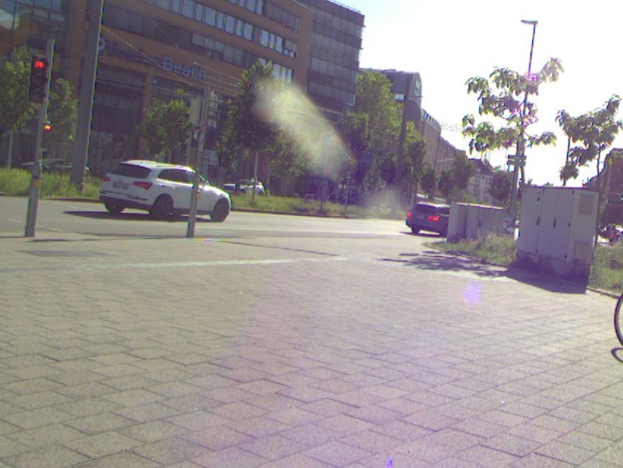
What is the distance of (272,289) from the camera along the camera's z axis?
34.8ft

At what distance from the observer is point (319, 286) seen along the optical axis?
1144 cm

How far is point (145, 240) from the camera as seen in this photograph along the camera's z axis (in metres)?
17.5

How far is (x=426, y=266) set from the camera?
53.6 feet

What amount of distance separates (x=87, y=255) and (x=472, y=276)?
22.0 feet

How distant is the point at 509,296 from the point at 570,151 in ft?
64.7

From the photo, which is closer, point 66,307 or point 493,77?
point 66,307

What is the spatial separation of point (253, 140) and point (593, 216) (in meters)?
23.2

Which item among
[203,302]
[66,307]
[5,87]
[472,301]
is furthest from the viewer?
[5,87]

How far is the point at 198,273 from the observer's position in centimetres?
1174

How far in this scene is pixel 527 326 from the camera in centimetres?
907

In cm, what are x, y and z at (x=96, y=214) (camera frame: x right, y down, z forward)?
(-595, -54, 2414)

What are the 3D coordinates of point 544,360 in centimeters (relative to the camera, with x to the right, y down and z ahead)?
(217, 114, 704)

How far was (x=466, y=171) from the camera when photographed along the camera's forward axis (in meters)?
67.4

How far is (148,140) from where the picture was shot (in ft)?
232

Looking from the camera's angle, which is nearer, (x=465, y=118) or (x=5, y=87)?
(x=465, y=118)

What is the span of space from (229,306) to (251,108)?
92.3 ft

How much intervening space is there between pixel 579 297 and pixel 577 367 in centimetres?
626

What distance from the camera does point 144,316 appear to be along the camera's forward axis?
26.1 ft

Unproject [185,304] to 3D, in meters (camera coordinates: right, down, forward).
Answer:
(-1.28, 0.73, 8.82)

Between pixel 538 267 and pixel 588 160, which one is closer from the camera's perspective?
pixel 538 267

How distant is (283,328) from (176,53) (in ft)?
259

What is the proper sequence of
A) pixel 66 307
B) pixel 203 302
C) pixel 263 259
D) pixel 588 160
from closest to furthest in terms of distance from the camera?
pixel 66 307 < pixel 203 302 < pixel 263 259 < pixel 588 160
